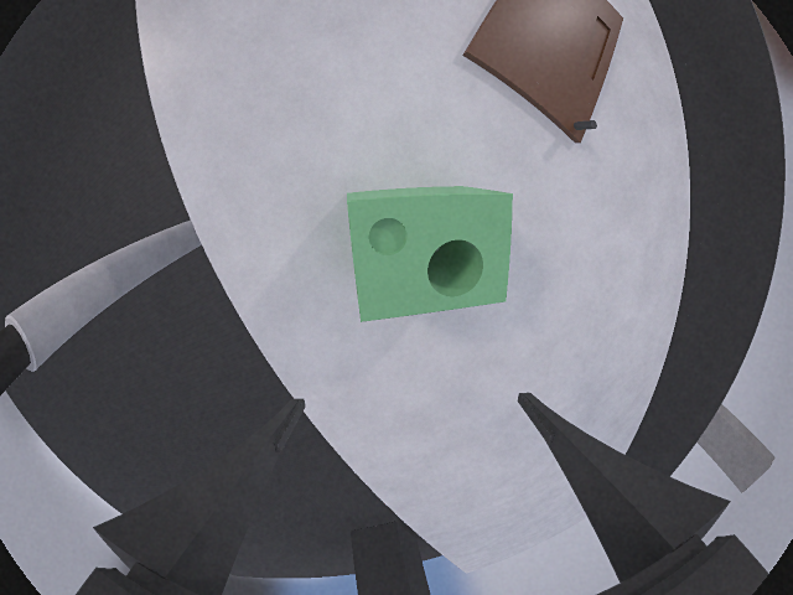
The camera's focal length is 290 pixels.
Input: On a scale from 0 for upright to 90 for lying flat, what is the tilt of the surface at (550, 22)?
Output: 90 deg
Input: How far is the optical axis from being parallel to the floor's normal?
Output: 26 deg
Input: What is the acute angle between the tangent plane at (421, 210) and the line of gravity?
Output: 90 deg
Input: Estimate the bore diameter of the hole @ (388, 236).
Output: 0.018 meters
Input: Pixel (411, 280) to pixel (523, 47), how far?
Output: 0.205 meters
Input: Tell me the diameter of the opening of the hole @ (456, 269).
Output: 0.031 meters
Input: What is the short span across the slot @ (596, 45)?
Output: 0.020 meters
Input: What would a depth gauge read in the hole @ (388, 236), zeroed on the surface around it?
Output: 0.004 meters
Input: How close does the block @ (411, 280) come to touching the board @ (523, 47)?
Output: 0.093 meters
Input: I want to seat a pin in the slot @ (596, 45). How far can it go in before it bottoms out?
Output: 0.004 meters
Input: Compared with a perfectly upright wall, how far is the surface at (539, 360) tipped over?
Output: 90 deg
